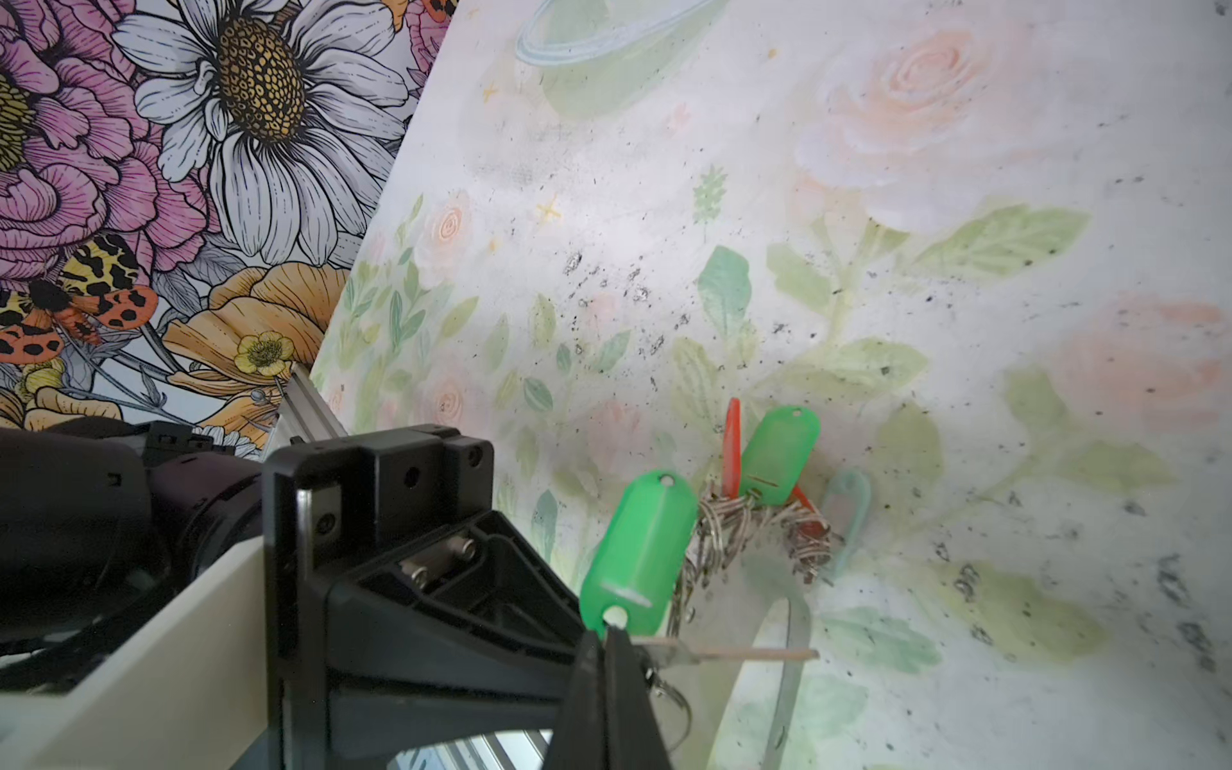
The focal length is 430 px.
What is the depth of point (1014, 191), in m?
0.18
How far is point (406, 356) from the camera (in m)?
0.43
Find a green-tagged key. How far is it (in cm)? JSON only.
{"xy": [640, 554], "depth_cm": 11.5}
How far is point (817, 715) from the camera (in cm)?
18.5
